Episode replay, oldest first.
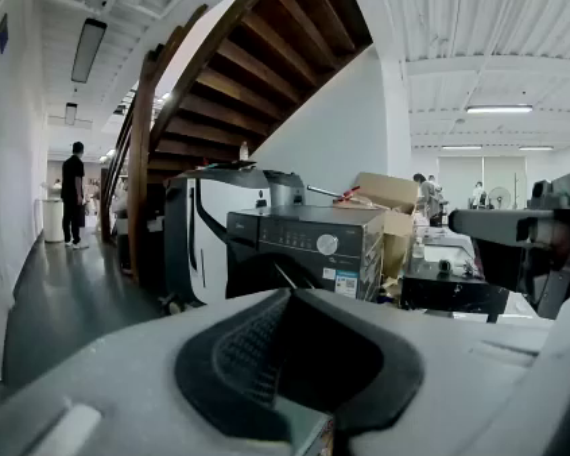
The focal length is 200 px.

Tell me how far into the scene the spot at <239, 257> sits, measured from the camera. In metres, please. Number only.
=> 0.89
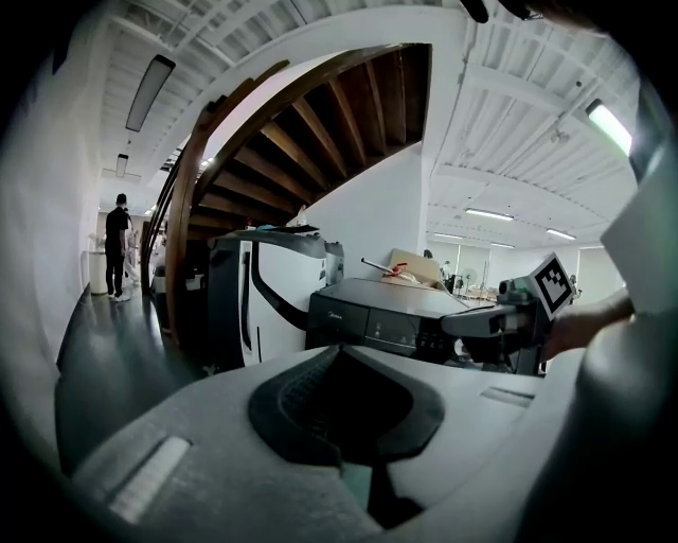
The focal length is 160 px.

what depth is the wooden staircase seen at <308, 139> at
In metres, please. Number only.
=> 1.15
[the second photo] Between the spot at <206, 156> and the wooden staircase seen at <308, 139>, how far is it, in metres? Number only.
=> 1.10
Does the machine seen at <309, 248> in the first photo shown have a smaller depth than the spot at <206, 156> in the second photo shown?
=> yep
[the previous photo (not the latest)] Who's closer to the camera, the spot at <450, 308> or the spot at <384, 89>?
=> spot at <450, 308>
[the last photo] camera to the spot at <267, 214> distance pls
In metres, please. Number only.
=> 1.91
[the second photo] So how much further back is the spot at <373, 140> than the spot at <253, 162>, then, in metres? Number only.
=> 0.35
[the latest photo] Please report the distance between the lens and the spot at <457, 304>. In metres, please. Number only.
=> 0.55
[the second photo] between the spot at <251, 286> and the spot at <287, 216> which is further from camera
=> spot at <287, 216>
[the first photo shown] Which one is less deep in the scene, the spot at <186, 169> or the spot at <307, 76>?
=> spot at <307, 76>
